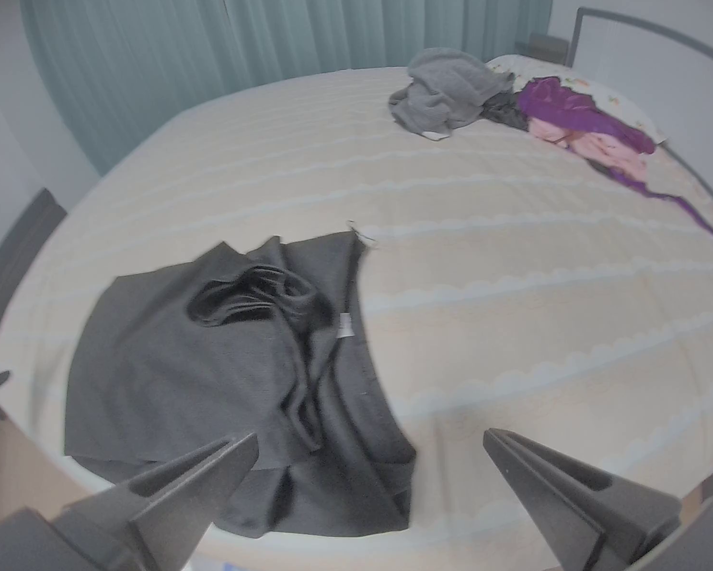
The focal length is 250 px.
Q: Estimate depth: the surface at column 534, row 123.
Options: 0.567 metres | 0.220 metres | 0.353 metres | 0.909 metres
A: 0.353 metres
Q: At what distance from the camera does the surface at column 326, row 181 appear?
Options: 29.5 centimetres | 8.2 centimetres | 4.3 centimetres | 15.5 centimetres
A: 29.5 centimetres
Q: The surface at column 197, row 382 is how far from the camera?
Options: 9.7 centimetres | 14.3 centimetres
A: 14.3 centimetres
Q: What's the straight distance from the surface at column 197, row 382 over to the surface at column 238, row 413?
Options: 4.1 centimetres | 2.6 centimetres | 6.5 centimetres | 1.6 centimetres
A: 4.1 centimetres
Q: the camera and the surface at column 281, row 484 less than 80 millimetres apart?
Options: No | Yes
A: No
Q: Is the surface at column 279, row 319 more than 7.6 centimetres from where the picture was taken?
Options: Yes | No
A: Yes
